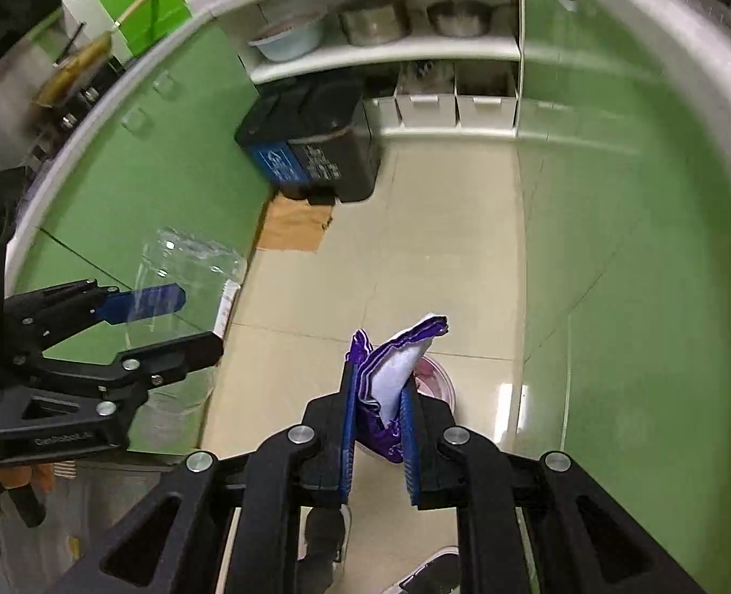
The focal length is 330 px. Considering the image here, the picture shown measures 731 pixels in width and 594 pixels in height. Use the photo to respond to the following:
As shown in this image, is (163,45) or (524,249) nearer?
(163,45)

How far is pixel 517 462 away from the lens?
67 millimetres

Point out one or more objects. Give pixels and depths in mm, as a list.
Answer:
- white shelving (391, 55): 822 mm
- dark two-part bin (316, 152): 918 mm
- beige tiled floor (429, 244): 1001 mm
- flat cardboard sheet (294, 225): 1160 mm
- crumpled purple-and-white wrapper (388, 373): 104 mm

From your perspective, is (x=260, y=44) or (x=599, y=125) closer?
(x=599, y=125)

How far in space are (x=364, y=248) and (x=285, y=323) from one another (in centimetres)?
34.7

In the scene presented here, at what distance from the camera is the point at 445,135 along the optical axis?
1.083 m

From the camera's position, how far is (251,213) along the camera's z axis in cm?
110.6

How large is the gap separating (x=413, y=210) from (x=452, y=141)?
0.330 metres

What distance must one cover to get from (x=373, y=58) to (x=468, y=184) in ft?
1.739

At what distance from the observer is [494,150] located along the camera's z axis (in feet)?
3.532

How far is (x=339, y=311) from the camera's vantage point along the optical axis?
0.994 meters

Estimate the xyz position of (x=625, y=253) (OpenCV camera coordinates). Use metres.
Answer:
(0.237, -0.038, 0.232)

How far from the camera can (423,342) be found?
0.108 metres

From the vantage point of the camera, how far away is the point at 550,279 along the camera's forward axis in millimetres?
547

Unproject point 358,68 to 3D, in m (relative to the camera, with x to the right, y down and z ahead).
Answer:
(-0.033, -0.841, 1.015)

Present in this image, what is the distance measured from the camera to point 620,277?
24.4 cm

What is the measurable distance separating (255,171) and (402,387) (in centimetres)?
116.5

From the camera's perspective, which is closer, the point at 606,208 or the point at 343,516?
the point at 606,208
